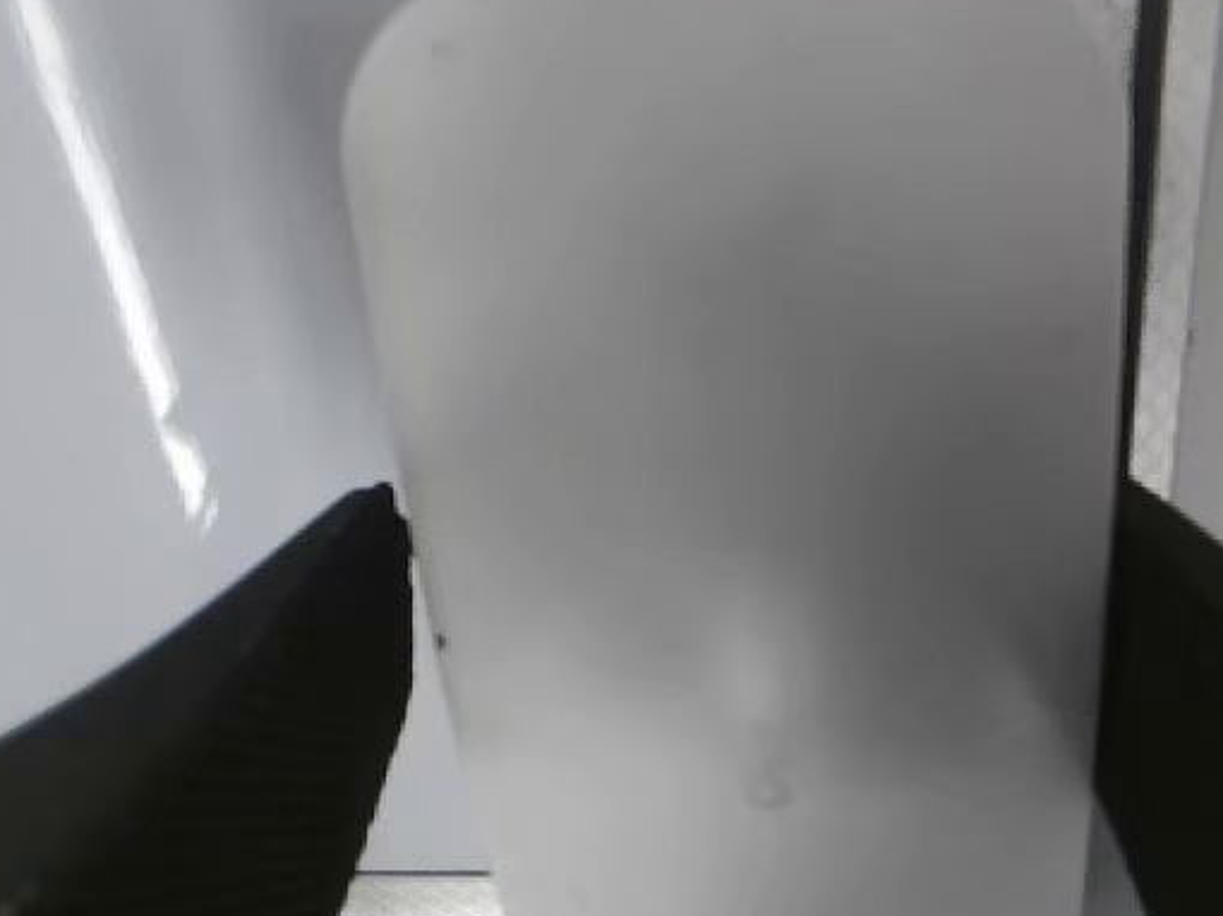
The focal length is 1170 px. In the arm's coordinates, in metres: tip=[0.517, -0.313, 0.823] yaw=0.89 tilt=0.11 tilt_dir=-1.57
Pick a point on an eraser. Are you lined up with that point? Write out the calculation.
Eraser: pixel (739, 401)
Where the gripper would land: (732, 558)
Offset right in the picture ≈ 0.001 m
Offset up in the picture ≈ 0.028 m
Picture right, in the arm's axes = (cos(yaw), sin(yaw)) = (cos(0.89), sin(0.89)) = (0.629, 0.777)
Picture up, in the arm's axes = (-sin(yaw), cos(yaw)) = (-0.777, 0.629)
Move = offset right × picture right + offset up × picture up = 0.001 × (0.629, 0.777) + 0.028 × (-0.777, 0.629) = (-0.021, 0.018) m
New position = tip + move = (0.517, -0.313) + (-0.021, 0.018) = (0.496, -0.295) m
Distance to move = √((-0.021)² + 0.018²) = 0.028 m
Lined up (within 0.02 m)? 0.028 ≥ 0.02, so no
